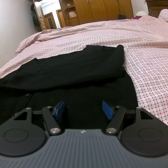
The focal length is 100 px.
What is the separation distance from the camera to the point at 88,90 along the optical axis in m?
0.178

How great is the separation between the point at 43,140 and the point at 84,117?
0.093m

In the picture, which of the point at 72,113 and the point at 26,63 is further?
the point at 26,63

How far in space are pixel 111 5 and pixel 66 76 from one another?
2.963 m

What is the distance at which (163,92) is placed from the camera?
0.412 feet

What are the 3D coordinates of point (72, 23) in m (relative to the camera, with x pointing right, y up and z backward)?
(-0.362, 1.856, -2.537)

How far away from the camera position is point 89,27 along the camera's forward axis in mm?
851

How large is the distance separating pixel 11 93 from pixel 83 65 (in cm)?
21.7

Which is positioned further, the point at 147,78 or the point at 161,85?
the point at 147,78

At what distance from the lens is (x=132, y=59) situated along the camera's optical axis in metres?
0.236

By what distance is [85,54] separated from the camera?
1.055 ft

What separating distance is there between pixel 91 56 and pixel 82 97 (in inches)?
6.75

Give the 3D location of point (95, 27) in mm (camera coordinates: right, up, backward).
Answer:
(110, 562, -837)

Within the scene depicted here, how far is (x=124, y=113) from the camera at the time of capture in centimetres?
8.3

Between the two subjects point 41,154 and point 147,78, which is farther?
point 147,78

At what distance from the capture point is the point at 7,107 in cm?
17.1

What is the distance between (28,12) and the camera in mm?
2023
